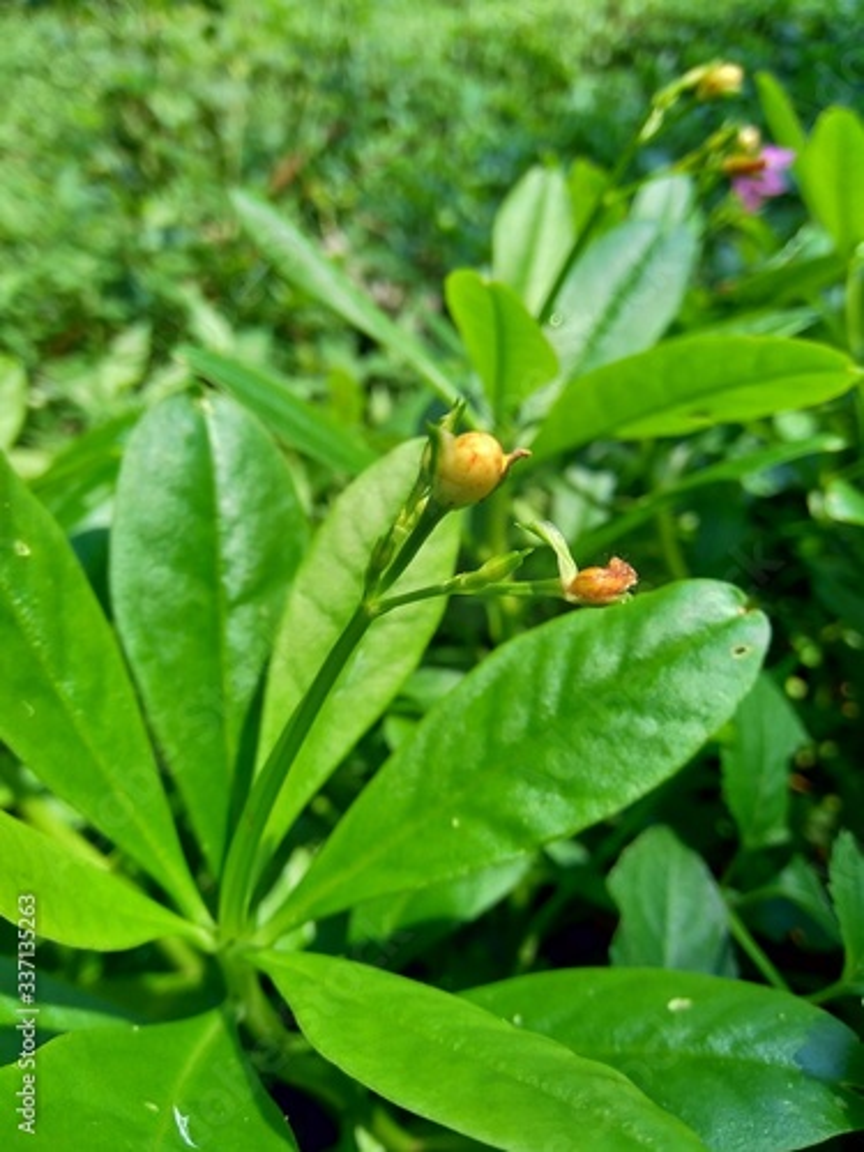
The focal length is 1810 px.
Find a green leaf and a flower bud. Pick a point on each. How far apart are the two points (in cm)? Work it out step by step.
Green leaf: at (544, 743), depth ≈ 18.5 cm
Flower bud: at (468, 468), depth ≈ 15.2 cm
Offset across the image ≈ 2.7 cm
Depth offset = 18.5 - 15.2 = 3.3 cm
Distance = √(offset across the image² + depth offset²) = √(2.7² + 3.3²) = 4.3 cm
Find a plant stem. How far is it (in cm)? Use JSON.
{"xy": [298, 733], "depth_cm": 17.2}
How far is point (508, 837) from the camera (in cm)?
18.3
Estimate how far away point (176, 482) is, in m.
0.208
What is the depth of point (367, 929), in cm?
21.8
